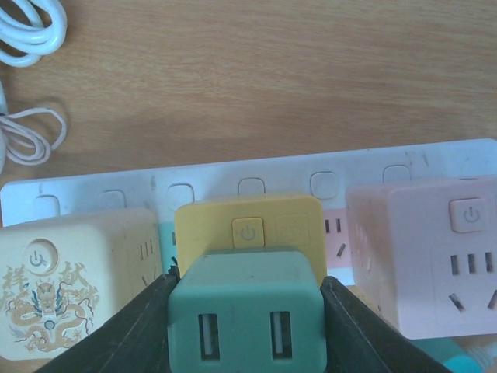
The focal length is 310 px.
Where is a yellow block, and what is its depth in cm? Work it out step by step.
Position in the image: (265, 221)
Edge pixels: (175, 239), (324, 239)
Size in the image = 324 - 175 = 149 px
Physical size: about 5.8 cm
Distance from the camera = focal length * physical size / size in the image = 310 * 5.8 / 149 = 12.1 cm
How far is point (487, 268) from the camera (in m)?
0.114
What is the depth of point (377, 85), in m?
0.202
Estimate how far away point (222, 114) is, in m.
0.208
